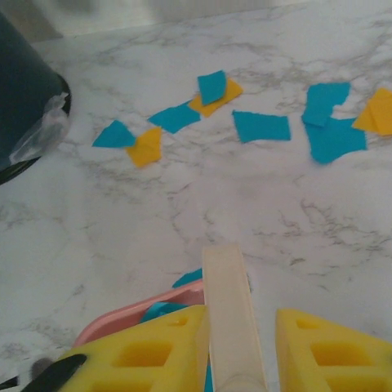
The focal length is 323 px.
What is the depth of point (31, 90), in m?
0.406
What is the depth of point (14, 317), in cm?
33.0
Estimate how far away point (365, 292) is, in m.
0.276
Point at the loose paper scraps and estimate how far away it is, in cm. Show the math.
Position in the image: (261, 126)
Edge pixels: (235, 127), (288, 124)
Size in the image = √((288 - 235)² + (127 - 124)²) = 53 px
Real size ≈ 6.3 cm
Distance = focal length · real size / size in the image = 323 · 6.3 / 53 = 38.4 cm
